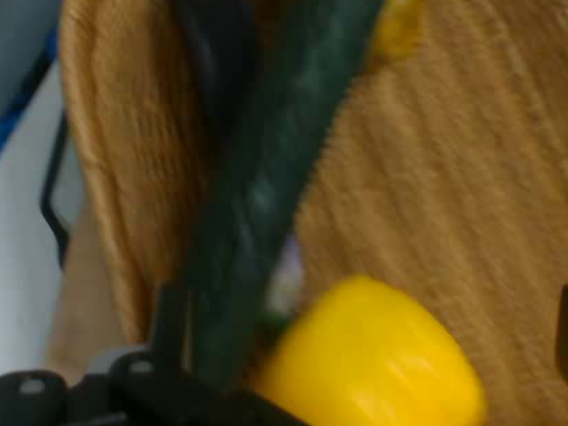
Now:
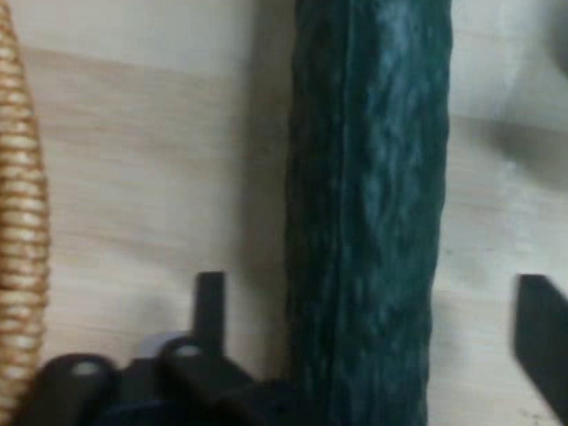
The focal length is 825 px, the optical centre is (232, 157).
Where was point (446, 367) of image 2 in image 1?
out of view
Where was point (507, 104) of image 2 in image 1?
out of view
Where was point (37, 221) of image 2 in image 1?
out of view
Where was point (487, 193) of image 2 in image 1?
out of view
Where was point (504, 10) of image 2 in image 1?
out of view
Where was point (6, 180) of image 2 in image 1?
out of view
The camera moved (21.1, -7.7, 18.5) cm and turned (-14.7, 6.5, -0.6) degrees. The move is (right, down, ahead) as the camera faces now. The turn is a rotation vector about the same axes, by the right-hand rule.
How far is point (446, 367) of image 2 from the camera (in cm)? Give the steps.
In image 1: out of view, so can't triangulate
Depth ≈ 22.2 cm
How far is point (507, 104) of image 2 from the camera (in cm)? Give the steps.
In image 1: out of view, so can't triangulate
Depth ≈ 23.0 cm
